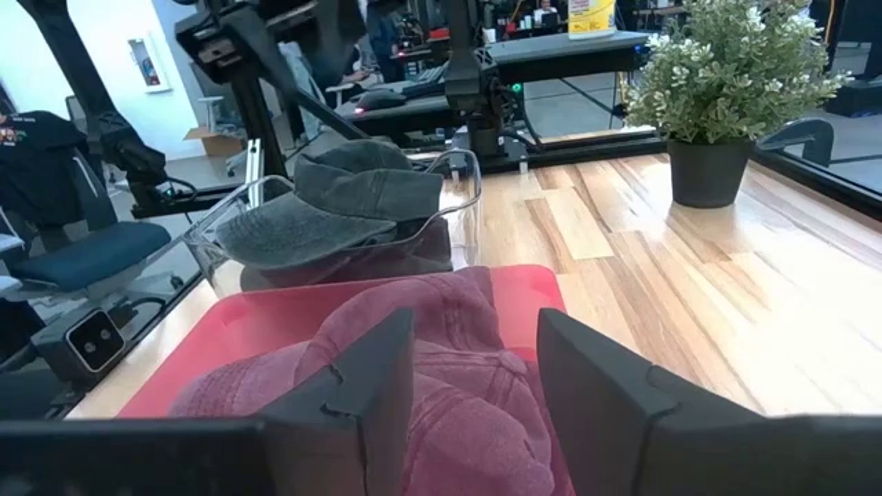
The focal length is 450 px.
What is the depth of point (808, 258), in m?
0.390
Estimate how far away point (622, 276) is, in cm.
40.9
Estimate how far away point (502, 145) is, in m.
0.757
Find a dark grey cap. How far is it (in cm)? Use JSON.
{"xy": [375, 185], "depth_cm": 35.7}
